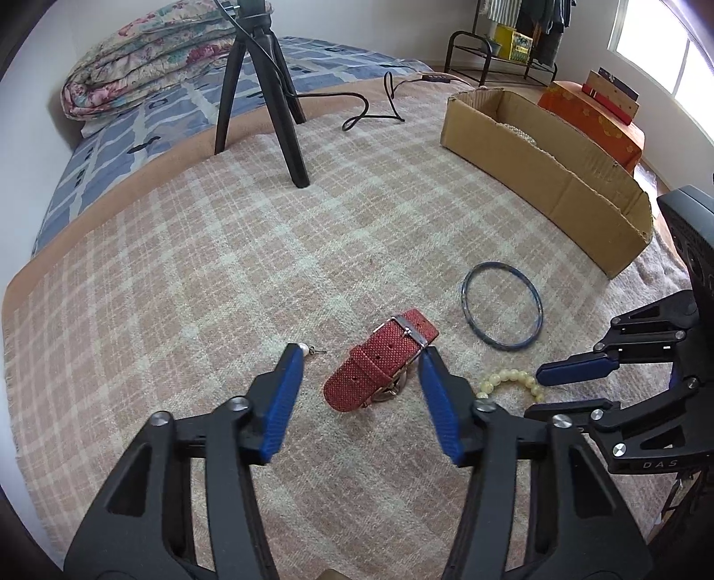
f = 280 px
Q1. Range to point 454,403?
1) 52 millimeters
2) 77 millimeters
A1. 2) 77 millimeters

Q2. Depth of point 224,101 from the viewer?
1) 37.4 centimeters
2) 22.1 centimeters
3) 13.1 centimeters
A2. 2) 22.1 centimeters

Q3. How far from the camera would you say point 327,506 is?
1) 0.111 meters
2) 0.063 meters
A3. 1) 0.111 meters

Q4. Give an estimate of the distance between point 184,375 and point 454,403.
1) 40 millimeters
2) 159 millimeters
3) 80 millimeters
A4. 2) 159 millimeters

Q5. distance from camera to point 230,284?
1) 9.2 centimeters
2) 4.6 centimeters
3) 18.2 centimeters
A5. 3) 18.2 centimeters

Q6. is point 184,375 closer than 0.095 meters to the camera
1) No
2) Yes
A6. 1) No

